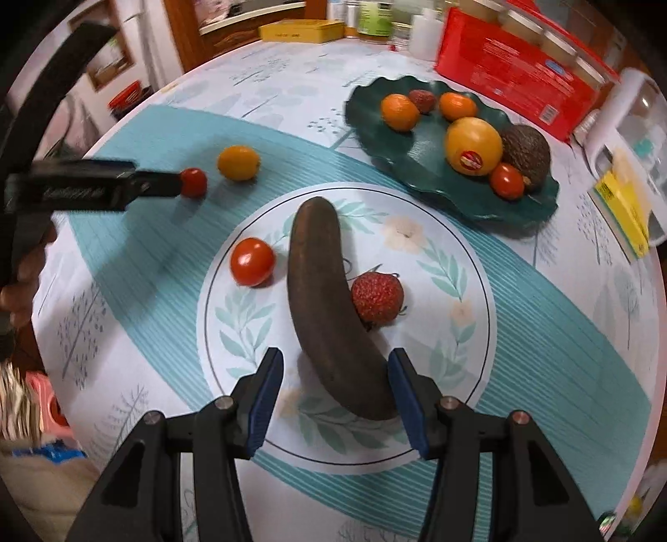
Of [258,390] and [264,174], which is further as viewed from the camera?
[264,174]

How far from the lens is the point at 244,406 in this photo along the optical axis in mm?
76

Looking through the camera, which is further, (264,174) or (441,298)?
(264,174)

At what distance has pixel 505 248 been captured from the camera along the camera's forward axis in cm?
17.5

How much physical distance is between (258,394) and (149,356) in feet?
0.389

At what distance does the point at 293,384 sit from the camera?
0.139m

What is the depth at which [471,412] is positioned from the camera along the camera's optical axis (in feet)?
0.222

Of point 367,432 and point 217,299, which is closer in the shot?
point 367,432

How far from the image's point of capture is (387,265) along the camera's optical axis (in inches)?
6.57

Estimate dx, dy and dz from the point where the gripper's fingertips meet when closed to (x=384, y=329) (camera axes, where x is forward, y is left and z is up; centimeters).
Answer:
(2.2, -2.9, 1.1)

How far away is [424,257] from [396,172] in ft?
0.210

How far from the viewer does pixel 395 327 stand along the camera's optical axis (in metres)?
0.152

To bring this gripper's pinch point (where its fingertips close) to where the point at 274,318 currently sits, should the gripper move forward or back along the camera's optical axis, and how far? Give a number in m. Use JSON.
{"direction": "forward", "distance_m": 0.024}

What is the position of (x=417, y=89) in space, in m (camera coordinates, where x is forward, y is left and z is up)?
(0.237, -0.104, 0.249)

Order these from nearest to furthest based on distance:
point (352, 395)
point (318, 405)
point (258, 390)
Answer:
point (258, 390)
point (352, 395)
point (318, 405)

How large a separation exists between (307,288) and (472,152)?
171 millimetres

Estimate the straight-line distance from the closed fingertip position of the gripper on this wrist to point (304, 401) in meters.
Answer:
0.035

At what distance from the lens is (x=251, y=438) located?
6.7 centimetres

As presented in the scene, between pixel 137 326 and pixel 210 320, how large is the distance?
2.63 inches

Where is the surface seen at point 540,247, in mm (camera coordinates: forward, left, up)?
(178, -191, 36)

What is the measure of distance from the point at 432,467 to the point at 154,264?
24.5 centimetres

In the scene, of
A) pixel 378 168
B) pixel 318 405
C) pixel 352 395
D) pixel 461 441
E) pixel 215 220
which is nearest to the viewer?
pixel 461 441

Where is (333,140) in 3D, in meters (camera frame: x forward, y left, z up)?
(0.213, 0.001, 0.139)

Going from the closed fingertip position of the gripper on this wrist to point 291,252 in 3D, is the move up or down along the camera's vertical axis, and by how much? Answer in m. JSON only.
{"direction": "up", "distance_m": 0.055}

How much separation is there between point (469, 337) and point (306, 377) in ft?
0.352

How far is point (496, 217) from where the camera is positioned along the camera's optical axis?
15.0cm

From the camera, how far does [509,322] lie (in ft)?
0.503
